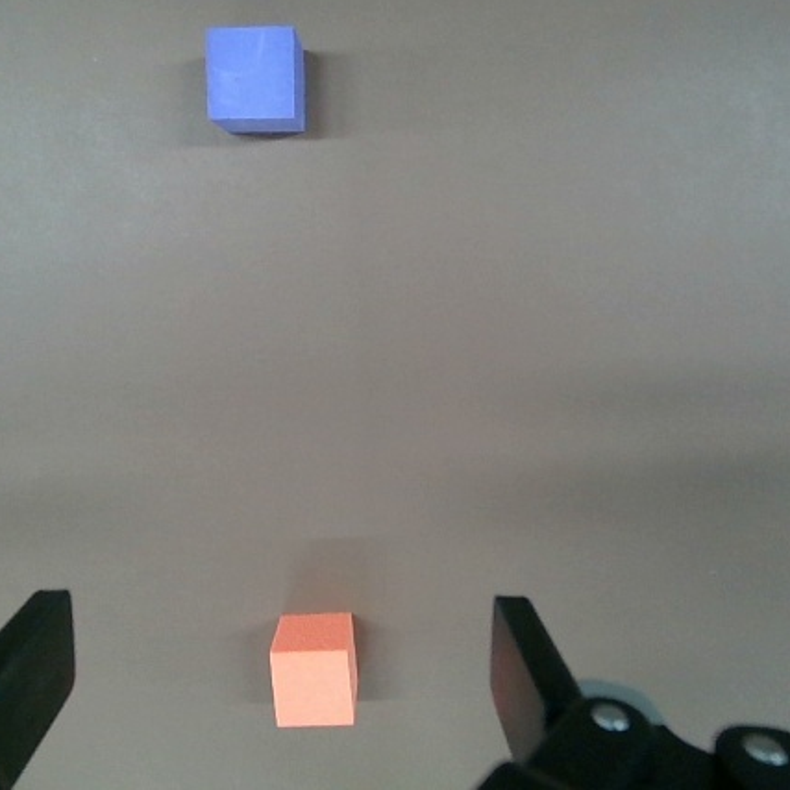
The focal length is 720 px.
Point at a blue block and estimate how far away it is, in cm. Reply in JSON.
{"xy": [254, 60], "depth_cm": 47.6}
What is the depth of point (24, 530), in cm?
60.3
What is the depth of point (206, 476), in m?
0.586
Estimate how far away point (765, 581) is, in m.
0.569
